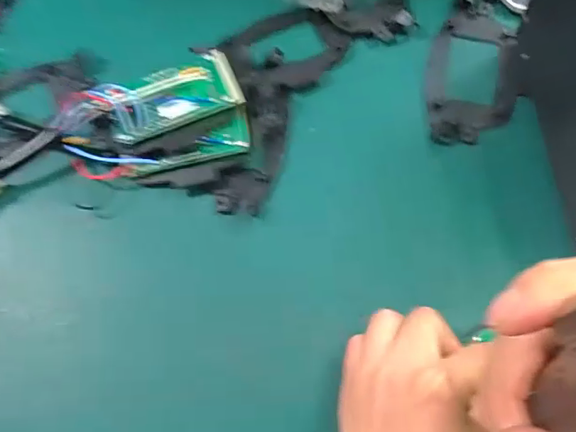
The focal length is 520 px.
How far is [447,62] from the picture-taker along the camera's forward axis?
0.370m

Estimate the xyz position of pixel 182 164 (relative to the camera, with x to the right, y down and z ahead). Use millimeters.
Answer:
(-65, -33, 340)

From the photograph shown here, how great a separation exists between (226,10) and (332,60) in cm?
10.2

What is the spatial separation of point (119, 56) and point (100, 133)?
7.5 cm

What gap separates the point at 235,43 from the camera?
365mm

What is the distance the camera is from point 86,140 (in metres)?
0.353

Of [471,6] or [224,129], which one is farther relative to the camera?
[471,6]

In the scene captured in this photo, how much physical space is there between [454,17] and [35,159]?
0.309 m

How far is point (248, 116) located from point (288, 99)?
0.033m

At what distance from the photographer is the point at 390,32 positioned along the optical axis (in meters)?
0.380

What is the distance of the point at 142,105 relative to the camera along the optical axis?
33.6 centimetres

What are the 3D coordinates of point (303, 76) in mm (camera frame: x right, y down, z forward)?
(13, -98, 366)

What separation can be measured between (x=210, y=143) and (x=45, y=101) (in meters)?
0.127

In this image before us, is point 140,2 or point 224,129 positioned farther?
point 140,2

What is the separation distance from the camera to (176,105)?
1.117ft

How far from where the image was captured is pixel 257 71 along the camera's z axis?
0.359 meters

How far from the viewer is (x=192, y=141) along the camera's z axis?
342mm

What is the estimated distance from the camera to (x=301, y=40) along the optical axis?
0.372 meters

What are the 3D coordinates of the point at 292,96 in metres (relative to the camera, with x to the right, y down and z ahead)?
(0.005, -0.082, 0.361)

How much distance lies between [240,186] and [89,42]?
0.545ft
